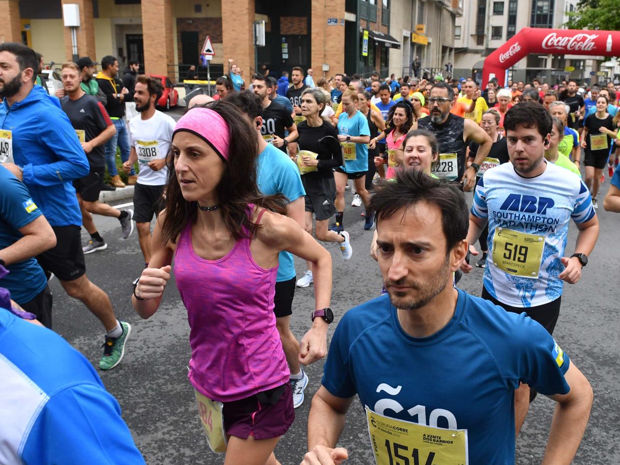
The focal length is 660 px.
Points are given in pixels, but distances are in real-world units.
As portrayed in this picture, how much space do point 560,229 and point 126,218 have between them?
6.42 m

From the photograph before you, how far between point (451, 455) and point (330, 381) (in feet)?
1.53

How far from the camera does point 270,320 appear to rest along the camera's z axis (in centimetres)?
289

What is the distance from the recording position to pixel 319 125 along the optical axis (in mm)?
8387

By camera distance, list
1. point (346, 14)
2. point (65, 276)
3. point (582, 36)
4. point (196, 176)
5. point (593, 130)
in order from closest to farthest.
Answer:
point (196, 176), point (65, 276), point (593, 130), point (582, 36), point (346, 14)

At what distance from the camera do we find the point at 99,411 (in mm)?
1362

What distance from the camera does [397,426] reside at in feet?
6.57

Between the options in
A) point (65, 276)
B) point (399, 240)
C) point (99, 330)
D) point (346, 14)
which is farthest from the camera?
point (346, 14)

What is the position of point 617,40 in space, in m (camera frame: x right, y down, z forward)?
(11.30, -7.06, 24.00)

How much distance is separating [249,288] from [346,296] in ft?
14.6

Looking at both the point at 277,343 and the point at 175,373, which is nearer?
the point at 277,343

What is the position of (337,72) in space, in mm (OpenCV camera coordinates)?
(1398, -7956, 33528)

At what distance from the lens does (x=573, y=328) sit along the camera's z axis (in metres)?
6.44

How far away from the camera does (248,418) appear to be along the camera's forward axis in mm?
2719

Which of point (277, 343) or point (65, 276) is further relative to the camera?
point (65, 276)

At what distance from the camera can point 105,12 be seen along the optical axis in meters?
41.0

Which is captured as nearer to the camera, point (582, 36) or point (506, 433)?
point (506, 433)

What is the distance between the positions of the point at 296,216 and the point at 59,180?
216 centimetres

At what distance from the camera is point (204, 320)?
9.07 ft

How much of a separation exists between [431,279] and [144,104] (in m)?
6.20

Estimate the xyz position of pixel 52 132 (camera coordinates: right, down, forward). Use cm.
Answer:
(-195, -75, 524)

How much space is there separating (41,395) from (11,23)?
41567 millimetres

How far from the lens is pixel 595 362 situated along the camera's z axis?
5.62 m
